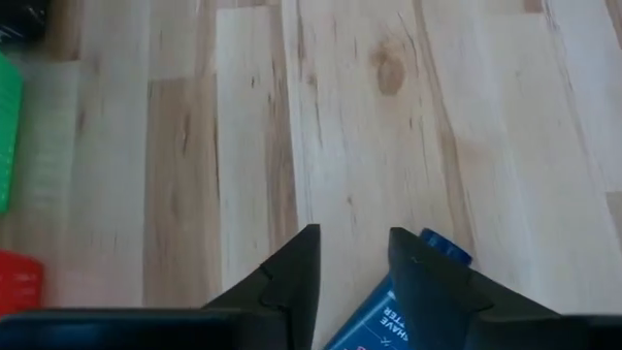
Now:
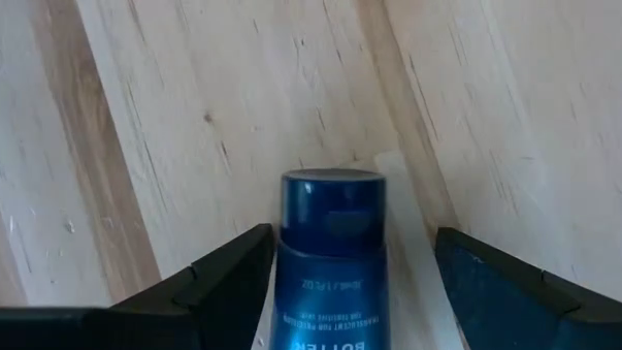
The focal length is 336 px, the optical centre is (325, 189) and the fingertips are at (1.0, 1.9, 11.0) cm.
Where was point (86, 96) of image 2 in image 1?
[283, 175]
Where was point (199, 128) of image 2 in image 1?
[343, 205]
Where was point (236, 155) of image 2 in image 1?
[361, 223]
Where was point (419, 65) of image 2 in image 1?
[471, 196]
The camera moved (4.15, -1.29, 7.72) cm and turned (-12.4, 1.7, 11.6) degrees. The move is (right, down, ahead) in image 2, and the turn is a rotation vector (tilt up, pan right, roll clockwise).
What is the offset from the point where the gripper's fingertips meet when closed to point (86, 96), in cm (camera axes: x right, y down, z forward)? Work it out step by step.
Same point in image 1: (283, 175)
Lens distortion: small
Without the rotation = (283, 175) rotated by (12.4, -1.7, -11.6) degrees = (262, 111)
Parallax in x = 262 - 86 = 176 px
Pixels from centre = 262 - 325 = -63 px
Depth = (focal length * move right - pixels from centre * move ahead) / parallax = (336 * 4.15 - (-63) * 7.72) / 176 = (1394.4 - (-486.36)) / 176 = 1880.76 / 176 = 10.7 cm
Right of the camera = (x - centre x) * depth / focal length = (86 - 325) * 10.7 / 336 = -7.6 cm
Down from the camera = (y - centre y) * depth / focal length = (96 - 189) * 10.7 / 336 = -3.0 cm
From the fingertips = (right, down, depth) - fingertips = (-7.6, -3.0, 10.7) - (1.0, 1.9, 11.0) = (-8.6, -4.9, -0.3) cm
If I closed now, would that point be between the fingertips? no
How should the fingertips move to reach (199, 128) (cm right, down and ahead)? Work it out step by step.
Same point in image 1: (343, 205)
Lens distortion: small
Without the rotation = (343, 205) rotated by (12.4, -1.7, -11.6) degrees = (329, 129)
Parallax in x = 329 - 199 = 130 px
Pixels from centre = 329 - 325 = 4 px
Depth = (focal length * move right - pixels from centre * move ahead) / parallax = (336 * 4.15 - 4 * 7.72) / 130 = (1394.4 - 30.88) / 130 = 1363.52 / 130 = 10.5 cm
Right of the camera = (x - centre x) * depth / focal length = (199 - 325) * 10.5 / 336 = -3.9 cm
Down from the camera = (y - centre y) * depth / focal length = (128 - 189) * 10.5 / 336 = -1.9 cm
From the fingertips = (right, down, depth) - fingertips = (-3.9, -1.9, 10.5) - (1.0, 1.9, 11.0) = (-4.9, -3.8, -0.5) cm
If I closed now, would that point be between the fingertips? no
